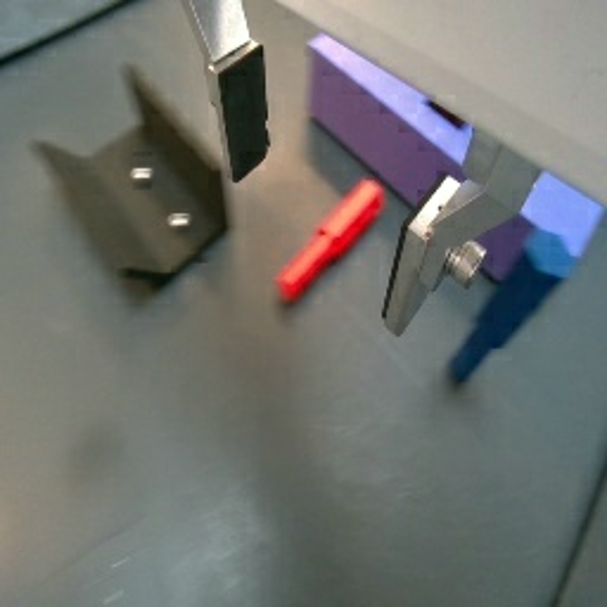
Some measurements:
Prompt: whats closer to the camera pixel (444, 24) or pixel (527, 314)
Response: pixel (444, 24)

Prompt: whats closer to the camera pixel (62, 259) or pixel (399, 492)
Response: pixel (399, 492)

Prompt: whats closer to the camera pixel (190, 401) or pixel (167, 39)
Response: pixel (190, 401)

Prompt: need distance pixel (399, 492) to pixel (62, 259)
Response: 267 millimeters

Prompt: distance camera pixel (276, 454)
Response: 227 millimeters

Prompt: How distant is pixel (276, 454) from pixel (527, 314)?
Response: 151 millimeters

